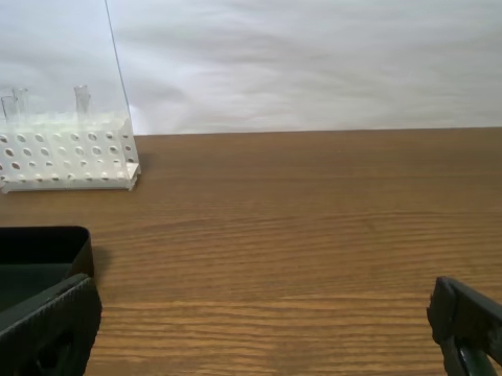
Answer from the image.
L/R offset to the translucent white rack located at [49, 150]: Left 11.2 inches
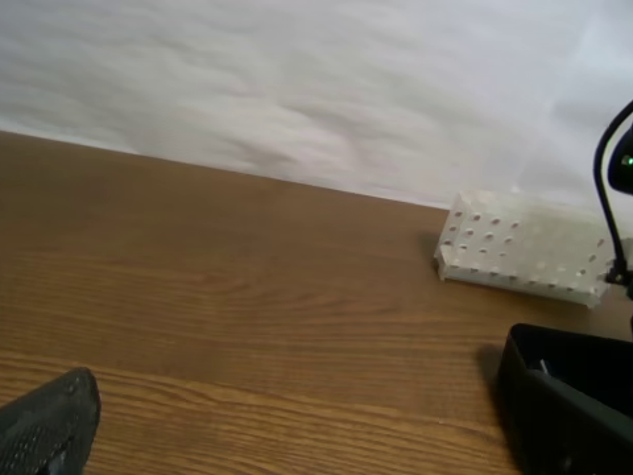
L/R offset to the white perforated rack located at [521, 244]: Right 8.4 inches
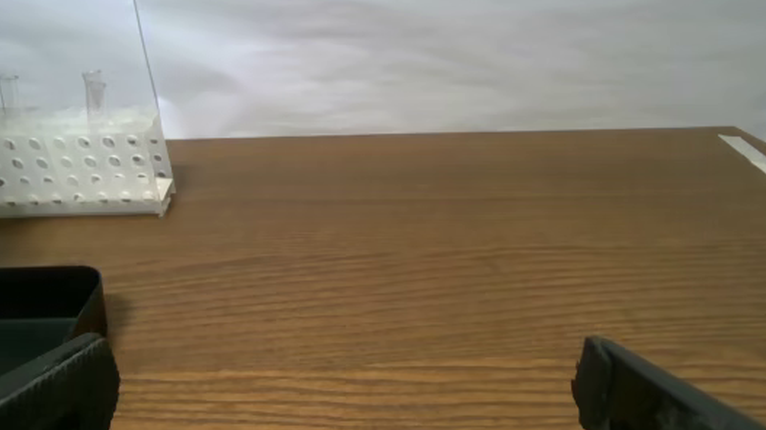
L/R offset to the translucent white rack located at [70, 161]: Left 10.3 inches
